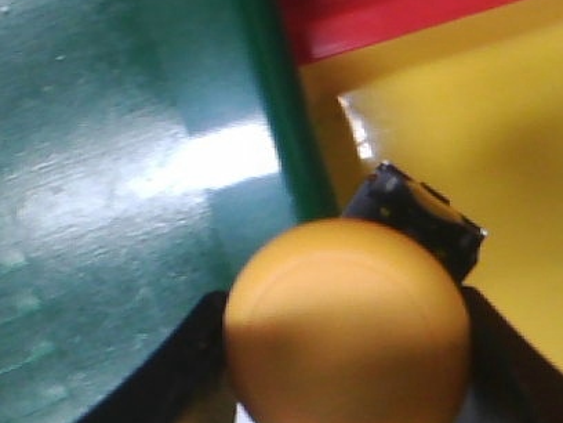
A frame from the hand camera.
**Question:** Report the depth value at point (20, 397). Give it in cm. Format: JSON
**Answer:** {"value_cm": 24.3}

**Question:** camera to point (95, 156) longer than camera to point (387, 372)? Format: JSON
**Answer:** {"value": true}

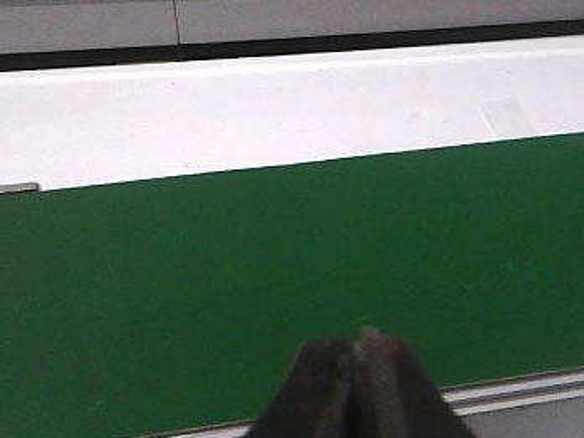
**Question:** Report the depth value at point (177, 220). Give it in cm. Format: JSON
**Answer:** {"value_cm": 41.2}

**Question:** camera to point (12, 227) longer than camera to point (215, 163)? Format: JSON
**Answer:** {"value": false}

